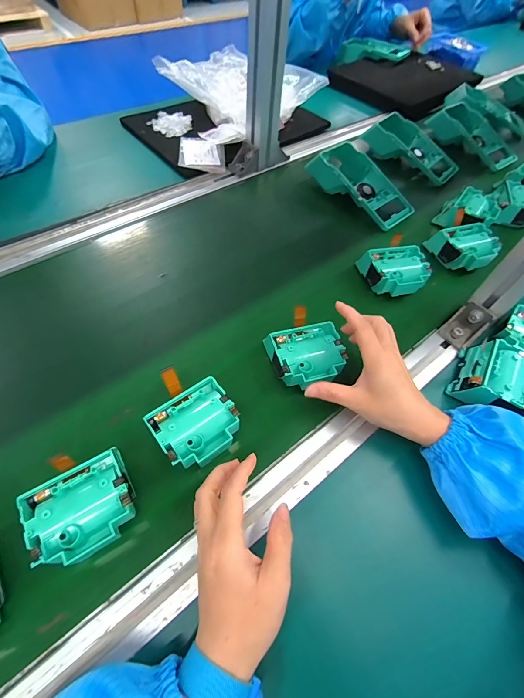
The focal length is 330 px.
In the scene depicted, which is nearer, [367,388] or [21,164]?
[367,388]

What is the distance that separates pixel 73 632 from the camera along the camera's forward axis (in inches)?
9.89

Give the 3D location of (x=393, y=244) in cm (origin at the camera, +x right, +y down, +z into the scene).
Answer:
(17.9, -14.1, 45.3)

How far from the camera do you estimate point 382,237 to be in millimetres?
547

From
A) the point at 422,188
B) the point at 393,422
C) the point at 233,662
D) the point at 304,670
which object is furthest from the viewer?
the point at 422,188

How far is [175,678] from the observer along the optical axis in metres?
0.205

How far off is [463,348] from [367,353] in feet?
0.563

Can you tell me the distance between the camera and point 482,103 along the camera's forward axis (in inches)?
29.48

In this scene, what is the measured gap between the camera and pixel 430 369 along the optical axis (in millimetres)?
404

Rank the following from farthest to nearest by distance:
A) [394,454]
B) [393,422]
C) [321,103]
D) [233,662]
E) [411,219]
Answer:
[321,103]
[411,219]
[394,454]
[393,422]
[233,662]

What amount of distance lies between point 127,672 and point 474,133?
3.237 feet

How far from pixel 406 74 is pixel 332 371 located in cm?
95.8

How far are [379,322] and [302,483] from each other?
172mm

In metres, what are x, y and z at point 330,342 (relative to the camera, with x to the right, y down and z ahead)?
(0.074, -0.007, 0.359)

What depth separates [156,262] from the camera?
838 millimetres

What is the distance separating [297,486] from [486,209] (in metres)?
0.522

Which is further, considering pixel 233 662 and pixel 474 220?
pixel 474 220

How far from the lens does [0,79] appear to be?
1.900ft

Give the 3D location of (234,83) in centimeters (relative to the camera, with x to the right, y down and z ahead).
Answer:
(-5.1, -49.8, 62.6)

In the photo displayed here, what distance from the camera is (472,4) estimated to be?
4.571 feet

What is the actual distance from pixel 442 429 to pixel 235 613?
0.712 feet

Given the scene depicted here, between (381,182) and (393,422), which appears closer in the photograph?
(393,422)

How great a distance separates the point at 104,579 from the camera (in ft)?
0.920
